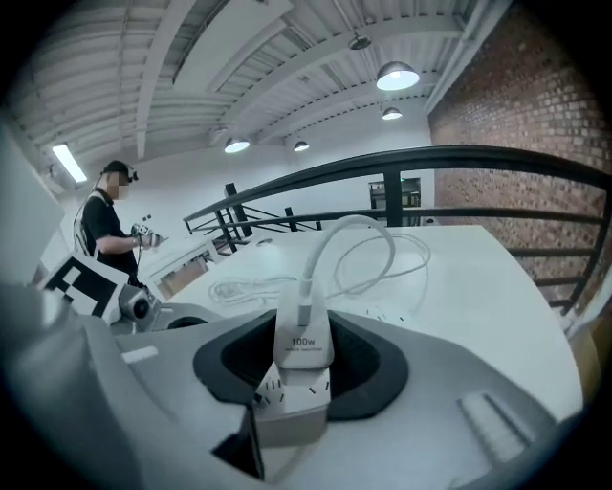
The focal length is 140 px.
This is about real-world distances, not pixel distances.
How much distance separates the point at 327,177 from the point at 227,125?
356.1 centimetres

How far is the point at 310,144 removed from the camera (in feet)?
15.999

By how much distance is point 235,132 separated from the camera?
336.9 cm

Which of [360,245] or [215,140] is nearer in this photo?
[360,245]

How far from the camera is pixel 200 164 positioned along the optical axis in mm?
2989

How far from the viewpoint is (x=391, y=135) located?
351.0 centimetres

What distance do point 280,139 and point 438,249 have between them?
6407mm

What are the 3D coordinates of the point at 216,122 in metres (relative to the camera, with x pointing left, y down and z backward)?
(2.090, -2.815, -2.537)

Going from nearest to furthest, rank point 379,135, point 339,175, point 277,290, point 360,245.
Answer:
point 277,290
point 360,245
point 339,175
point 379,135

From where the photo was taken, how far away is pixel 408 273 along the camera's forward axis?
218mm

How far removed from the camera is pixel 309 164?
5.278 m

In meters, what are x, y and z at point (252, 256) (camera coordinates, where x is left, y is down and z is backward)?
(0.172, 0.051, -0.465)

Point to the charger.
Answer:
(303, 335)

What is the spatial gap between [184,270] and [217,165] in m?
3.150

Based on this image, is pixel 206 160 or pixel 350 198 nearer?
pixel 206 160

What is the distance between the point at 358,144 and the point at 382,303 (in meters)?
5.458

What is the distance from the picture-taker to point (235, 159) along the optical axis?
375.7 centimetres

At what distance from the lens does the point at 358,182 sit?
4857 millimetres
